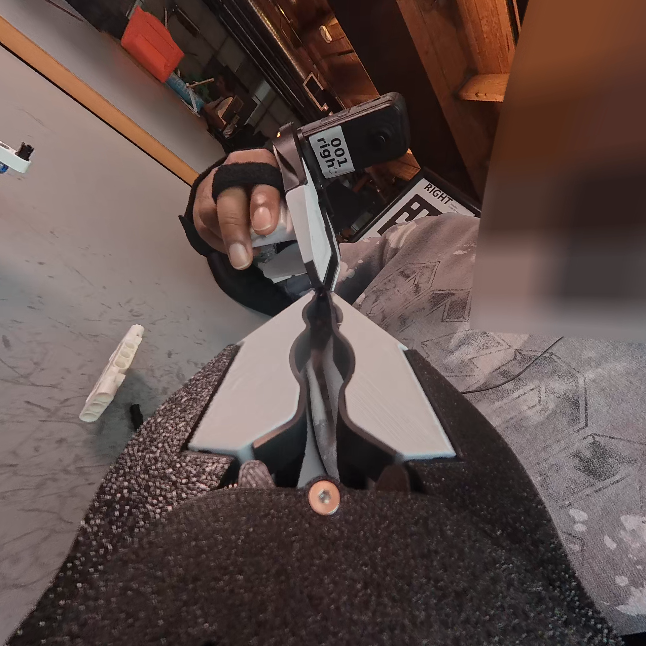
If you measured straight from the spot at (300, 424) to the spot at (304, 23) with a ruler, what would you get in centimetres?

701.8 centimeters

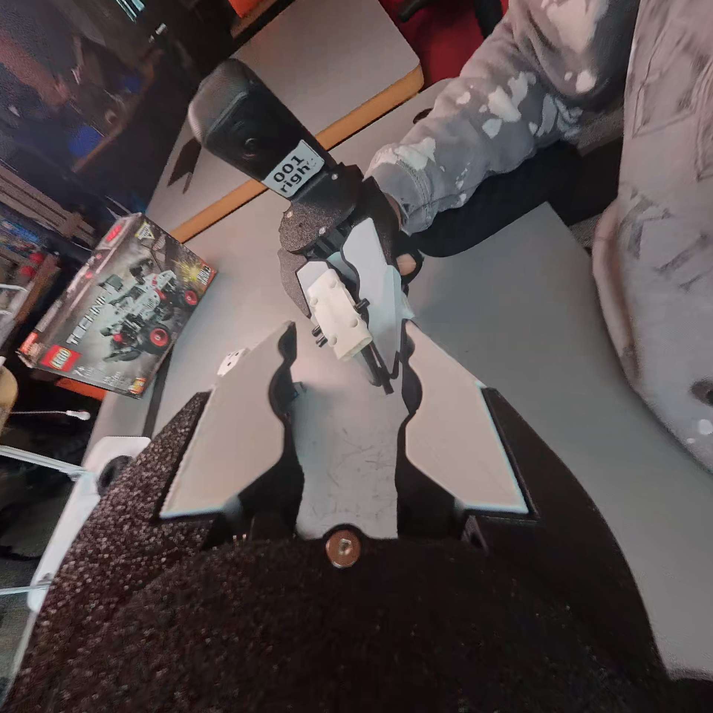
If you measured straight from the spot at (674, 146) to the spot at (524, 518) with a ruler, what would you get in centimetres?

22.5 centimeters

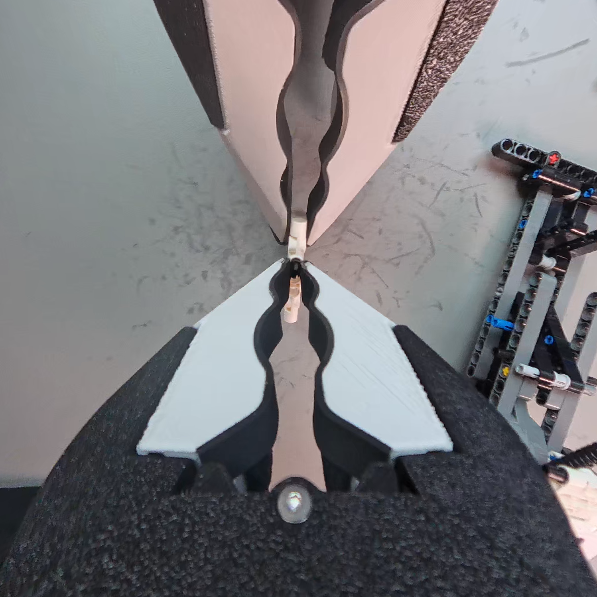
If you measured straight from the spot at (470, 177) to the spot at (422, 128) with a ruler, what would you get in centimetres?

3.9 centimeters

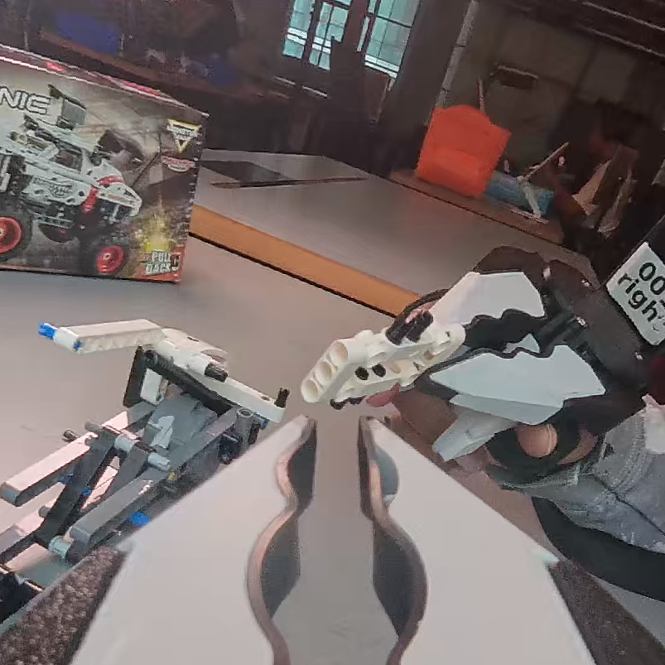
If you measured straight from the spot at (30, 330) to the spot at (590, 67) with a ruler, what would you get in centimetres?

577.1 centimeters

